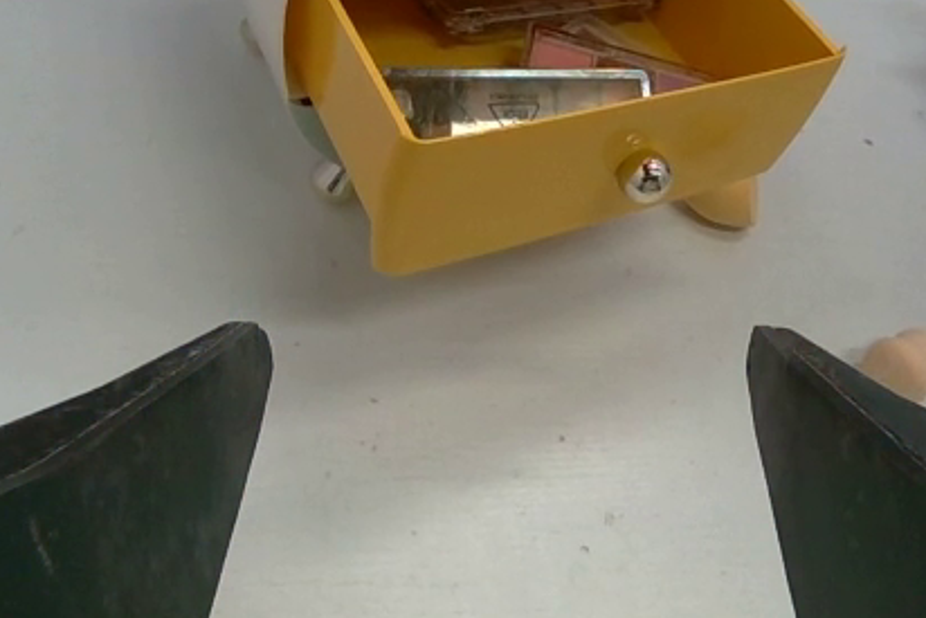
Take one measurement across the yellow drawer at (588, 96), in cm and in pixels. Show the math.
Physical size: about 22.8 cm
Edges: (322, 119), (833, 76)
Apparent size = sqrt((833 - 322)^2 + (119 - 76)^2) = 513 px
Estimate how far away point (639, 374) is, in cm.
47.7
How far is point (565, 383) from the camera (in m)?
0.461
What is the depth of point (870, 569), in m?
0.095
